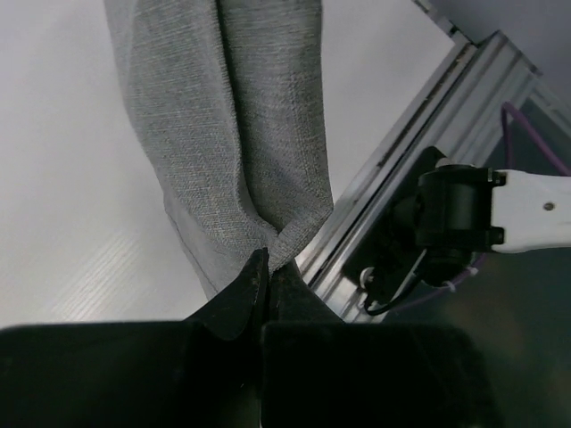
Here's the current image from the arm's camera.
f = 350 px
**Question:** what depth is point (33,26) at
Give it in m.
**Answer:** 0.352 metres.

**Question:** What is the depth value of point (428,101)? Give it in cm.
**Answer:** 45.7 centimetres.

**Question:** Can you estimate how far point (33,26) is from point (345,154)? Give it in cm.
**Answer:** 35.6 centimetres.

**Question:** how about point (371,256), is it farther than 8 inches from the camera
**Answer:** Yes.

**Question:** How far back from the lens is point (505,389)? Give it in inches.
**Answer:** 17.6 inches.

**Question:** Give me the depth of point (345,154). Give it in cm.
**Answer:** 42.1 centimetres.

